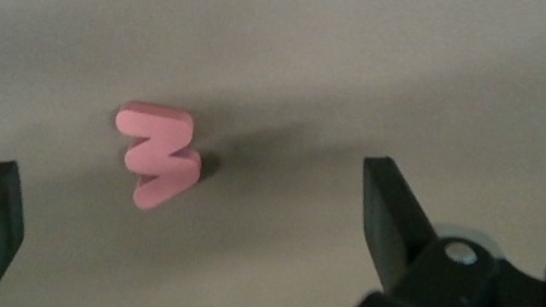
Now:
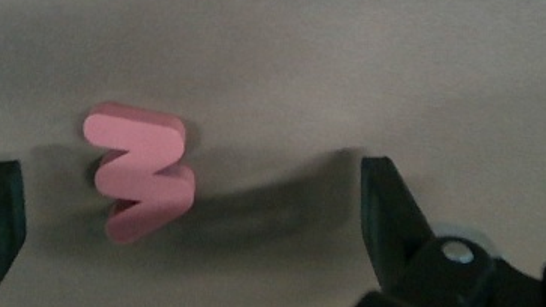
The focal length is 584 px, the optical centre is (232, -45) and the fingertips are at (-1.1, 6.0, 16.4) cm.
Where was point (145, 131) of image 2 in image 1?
[161, 122]
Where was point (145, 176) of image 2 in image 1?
[162, 157]
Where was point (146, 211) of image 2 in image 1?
[165, 183]
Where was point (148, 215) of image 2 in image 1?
[166, 186]
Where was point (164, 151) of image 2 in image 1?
[177, 138]
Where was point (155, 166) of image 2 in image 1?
[170, 149]
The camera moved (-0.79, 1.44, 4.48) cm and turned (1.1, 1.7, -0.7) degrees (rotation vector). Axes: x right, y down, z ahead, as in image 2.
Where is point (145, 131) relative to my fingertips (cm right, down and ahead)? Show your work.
Match in image 1: (161, 122)
Lens distortion: small
Corrected for the turn = (161, 122) rotated by (-1.1, -1.7, 0.7) degrees = (141, 134)
Parallax in x = 141 − 145 = -4 px, too small to triangulate
Depth ≈ 14.5 cm
Right of the camera = (x − centre x) × depth ÷ focal length = (145 − 232) × 14.5 ÷ 584 = -2.2 cm
Down from the camera = (y − centre y) × depth ÷ focal length = (131 − (-45)) × 14.5 ÷ 584 = 4.4 cm
Offset = (right, down, depth) − fingertips = (-2.2, 4.4, 14.5) − (-1.1, 6.0, 16.4) = (-1.1, -1.6, -1.9) cm
Is that point where the fingertips would close? no
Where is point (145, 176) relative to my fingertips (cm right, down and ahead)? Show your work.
Match in image 1: (162, 157)
Lens distortion: small
Corrected for the turn = (162, 157) rotated by (-1.1, -1.7, 0.7) degrees = (141, 170)
Parallax in y = 170 − 176 = -6 px, too small to triangulate
Depth ≈ 14.7 cm
Right of the camera = (x − centre x) × depth ÷ focal length = (145 − 232) × 14.7 ÷ 584 = -2.2 cm
Down from the camera = (y − centre y) × depth ÷ focal length = (176 − (-45)) × 14.7 ÷ 584 = 5.6 cm
Offset = (right, down, depth) − fingertips = (-2.2, 5.6, 14.7) − (-1.1, 6.0, 16.4) = (-1.1, -0.4, -1.7) cm
Is that point where the fingertips would close? yes
